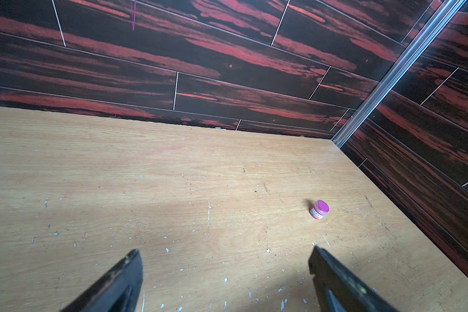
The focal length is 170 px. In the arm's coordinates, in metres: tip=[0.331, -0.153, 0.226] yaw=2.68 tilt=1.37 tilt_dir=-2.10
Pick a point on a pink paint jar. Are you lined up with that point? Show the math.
Pink paint jar: pixel (319, 209)
Spot straight below the gripper: below the image
Gap right in the image ≈ 0.293 m
Gap up in the image ≈ 0.210 m
Image right, in the arm's axes = (cos(yaw), sin(yaw)) = (cos(2.68), sin(2.68)) = (-0.895, 0.445)
Image up, in the arm's axes = (-sin(yaw), cos(yaw)) = (-0.445, -0.895)
Move = gap right × image right + gap up × image up = 0.293 × (-0.895, 0.445) + 0.210 × (-0.445, -0.895) = (-0.356, -0.058) m
New position = tip + move = (0.331, -0.153) + (-0.356, -0.058) = (-0.025, -0.211) m
Length of the move = √((-0.356)² + (-0.058)²) = 0.361 m
Lined up (within 0.02 m)? 0.361 ≥ 0.02, so no
